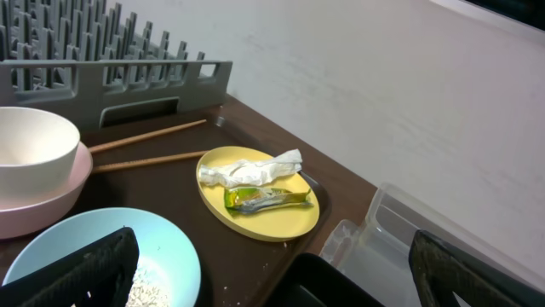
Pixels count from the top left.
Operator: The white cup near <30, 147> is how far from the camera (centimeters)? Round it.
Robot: 27 centimeters
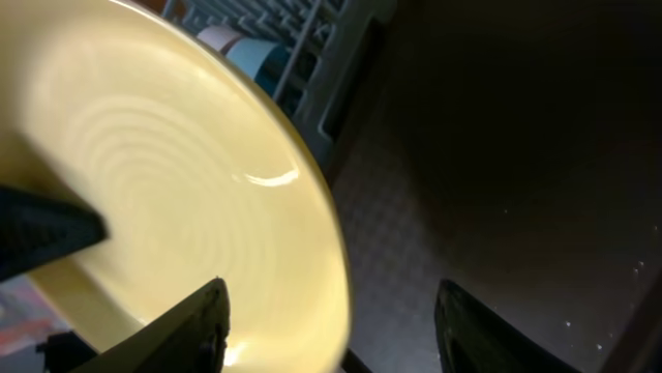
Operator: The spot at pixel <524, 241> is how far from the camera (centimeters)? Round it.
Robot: 25 centimeters
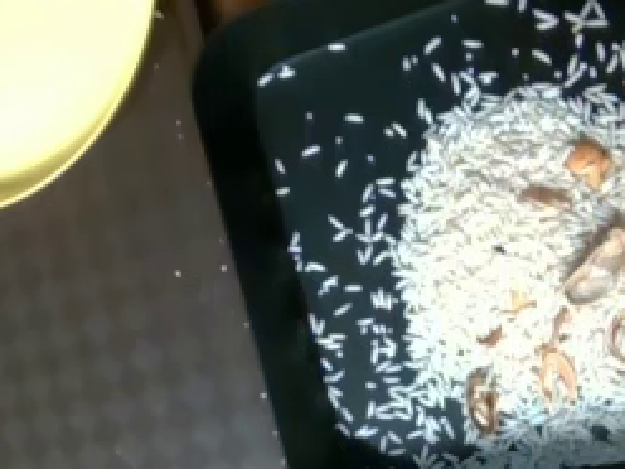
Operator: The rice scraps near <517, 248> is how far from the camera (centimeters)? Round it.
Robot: 29 centimeters
